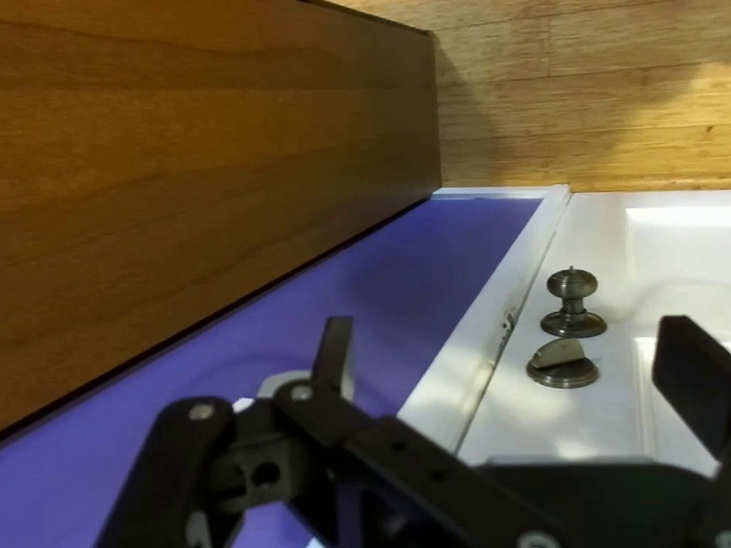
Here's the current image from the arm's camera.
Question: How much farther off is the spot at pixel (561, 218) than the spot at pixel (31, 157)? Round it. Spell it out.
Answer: Sixty-four centimetres

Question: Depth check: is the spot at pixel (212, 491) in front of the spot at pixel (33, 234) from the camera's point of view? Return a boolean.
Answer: True

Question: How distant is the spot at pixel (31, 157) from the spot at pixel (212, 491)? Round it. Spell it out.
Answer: Forty-eight centimetres

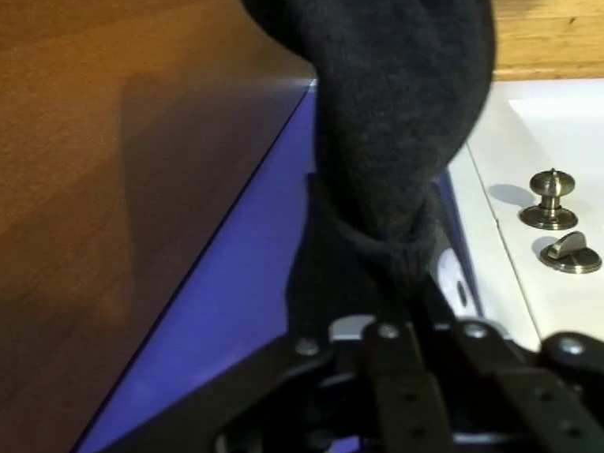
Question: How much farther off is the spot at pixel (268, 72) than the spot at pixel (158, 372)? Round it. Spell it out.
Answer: Fifty-five centimetres

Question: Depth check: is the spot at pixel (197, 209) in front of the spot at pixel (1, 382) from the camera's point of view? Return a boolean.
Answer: False

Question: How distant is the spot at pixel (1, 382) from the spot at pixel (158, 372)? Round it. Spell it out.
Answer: Nineteen centimetres

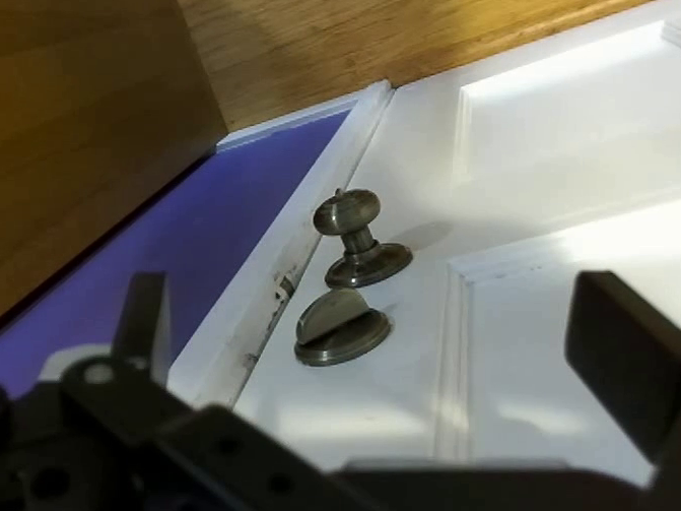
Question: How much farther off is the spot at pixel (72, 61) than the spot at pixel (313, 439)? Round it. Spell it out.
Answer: Sixty-two centimetres

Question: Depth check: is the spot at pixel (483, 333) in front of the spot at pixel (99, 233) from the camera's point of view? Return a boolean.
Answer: True

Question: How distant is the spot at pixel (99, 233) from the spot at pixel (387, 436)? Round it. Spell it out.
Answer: Seventy-one centimetres

